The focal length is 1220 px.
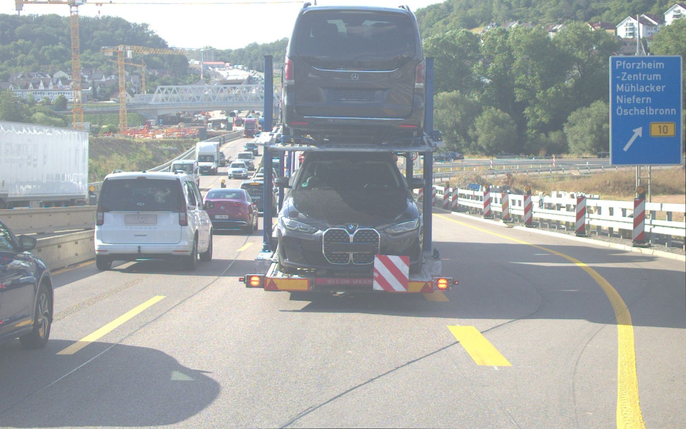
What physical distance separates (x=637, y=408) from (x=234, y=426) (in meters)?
2.88

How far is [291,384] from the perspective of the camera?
934cm

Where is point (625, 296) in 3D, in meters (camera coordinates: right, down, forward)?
(4.05, 1.22, 17.40)

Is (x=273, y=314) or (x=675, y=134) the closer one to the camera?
(x=273, y=314)

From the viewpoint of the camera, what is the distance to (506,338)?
40.9ft

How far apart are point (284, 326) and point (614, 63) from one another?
22.4 m

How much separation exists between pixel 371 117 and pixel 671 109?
20311mm

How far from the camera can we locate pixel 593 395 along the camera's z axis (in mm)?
9176

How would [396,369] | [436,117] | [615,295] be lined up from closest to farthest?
[396,369], [436,117], [615,295]

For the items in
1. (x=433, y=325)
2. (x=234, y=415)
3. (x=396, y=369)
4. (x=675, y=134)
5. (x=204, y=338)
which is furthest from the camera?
(x=675, y=134)

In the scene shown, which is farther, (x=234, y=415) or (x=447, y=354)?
(x=447, y=354)

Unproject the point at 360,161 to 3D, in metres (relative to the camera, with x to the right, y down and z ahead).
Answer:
(0.27, -0.65, 16.52)

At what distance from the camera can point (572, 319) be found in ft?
47.2

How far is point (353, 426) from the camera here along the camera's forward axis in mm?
7748

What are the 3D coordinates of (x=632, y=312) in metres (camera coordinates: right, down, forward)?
(3.63, 1.27, 15.22)

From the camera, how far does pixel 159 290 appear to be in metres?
17.8

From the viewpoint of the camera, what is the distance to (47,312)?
1105cm

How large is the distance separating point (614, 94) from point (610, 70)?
74 centimetres

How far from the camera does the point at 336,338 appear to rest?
12291 mm

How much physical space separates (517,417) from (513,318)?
620 centimetres

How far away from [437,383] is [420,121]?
20.4 ft

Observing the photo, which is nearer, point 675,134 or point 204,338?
point 204,338

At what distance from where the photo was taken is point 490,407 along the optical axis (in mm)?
8547
